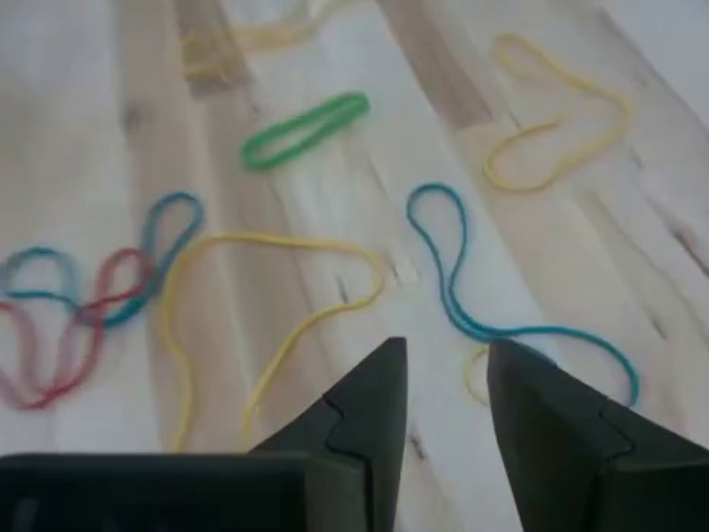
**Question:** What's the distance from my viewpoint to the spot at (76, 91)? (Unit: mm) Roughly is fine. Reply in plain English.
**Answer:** Estimated at 326 mm.

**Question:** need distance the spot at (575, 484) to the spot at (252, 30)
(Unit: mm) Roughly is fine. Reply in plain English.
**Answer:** Best guess: 340 mm.

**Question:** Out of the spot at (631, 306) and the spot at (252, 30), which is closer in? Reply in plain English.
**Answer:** The spot at (631, 306) is the nearer one.

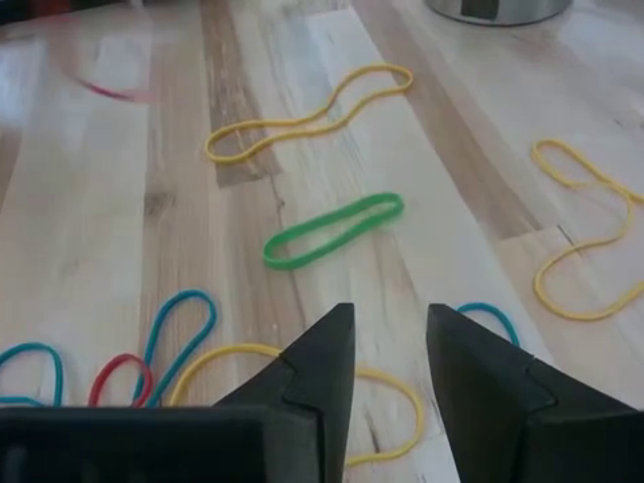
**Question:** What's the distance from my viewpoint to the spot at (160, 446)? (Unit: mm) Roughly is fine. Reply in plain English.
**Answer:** Estimated at 37 mm.

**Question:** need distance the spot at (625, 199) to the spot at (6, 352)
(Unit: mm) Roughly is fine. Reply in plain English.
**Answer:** Best guess: 318 mm.

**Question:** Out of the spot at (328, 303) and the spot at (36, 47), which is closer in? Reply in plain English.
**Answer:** The spot at (328, 303) is the nearer one.

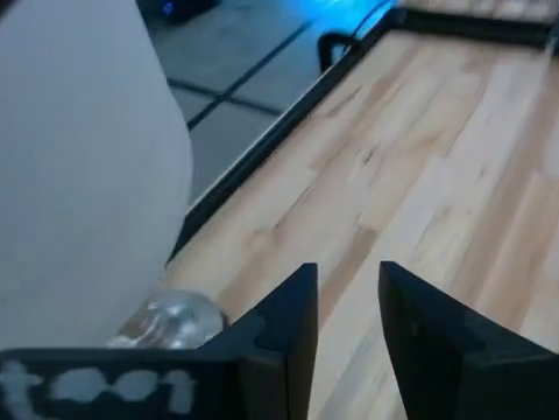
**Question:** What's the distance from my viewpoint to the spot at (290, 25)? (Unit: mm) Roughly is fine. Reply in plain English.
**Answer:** Estimated at 2908 mm.

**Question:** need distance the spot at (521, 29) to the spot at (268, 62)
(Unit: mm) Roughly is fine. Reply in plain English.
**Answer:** Best guess: 2130 mm.

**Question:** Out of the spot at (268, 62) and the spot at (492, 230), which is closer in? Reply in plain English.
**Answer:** The spot at (492, 230) is the nearer one.

